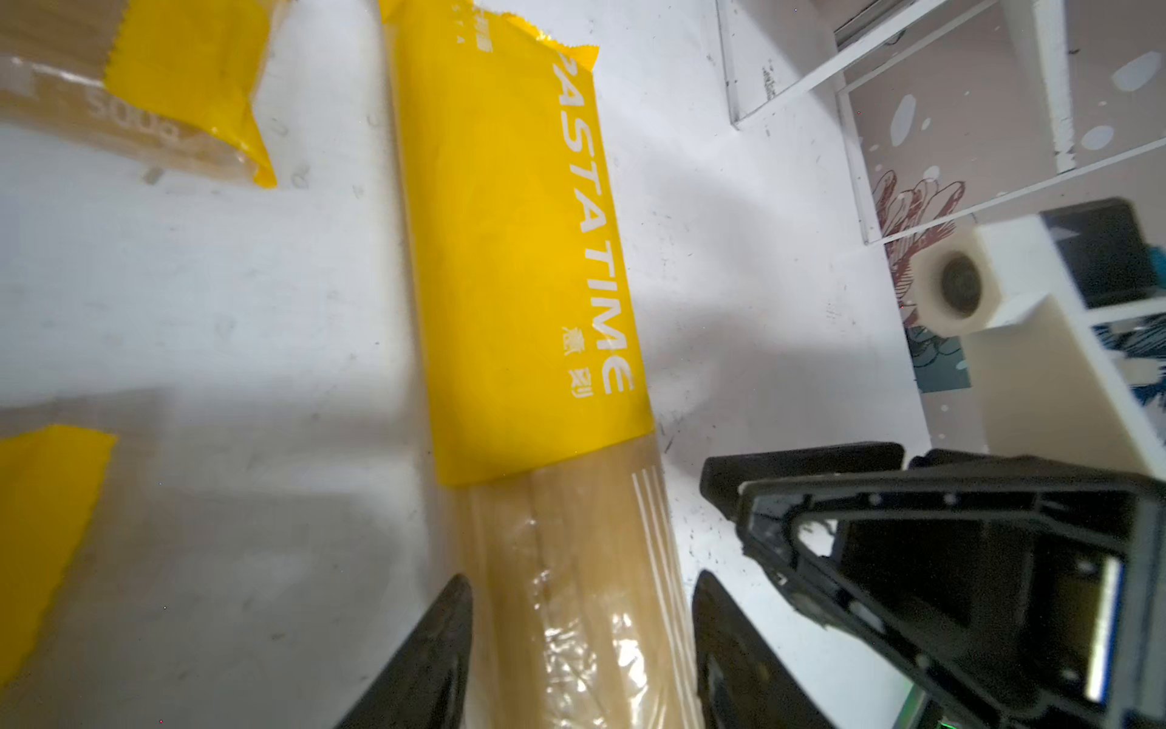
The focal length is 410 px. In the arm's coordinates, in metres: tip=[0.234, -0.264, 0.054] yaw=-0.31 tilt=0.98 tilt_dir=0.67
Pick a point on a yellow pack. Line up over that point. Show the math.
Yellow pack: at (528, 327)
Going straight down, the gripper lands at: (515, 575)
Error right in the image ≈ -0.004 m
Error up in the image ≈ 0.065 m
Image right, in the arm's axes = (cos(yaw), sin(yaw)) = (cos(-0.31), sin(-0.31)) = (0.952, -0.305)
Image up, in the arm's axes = (-sin(yaw), cos(yaw)) = (0.305, 0.952)
Move = error right · image right + error up · image up = -0.004 · (0.952, -0.305) + 0.065 · (0.305, 0.952) = (0.016, 0.063) m
Goal = tip + move = (0.234, -0.264) + (0.016, 0.063) = (0.250, -0.201) m
Length of the move = √(0.016² + 0.063²) = 0.065 m
Lined up to begin with (within 0.02 m)? 0.065 ≥ 0.02, so no
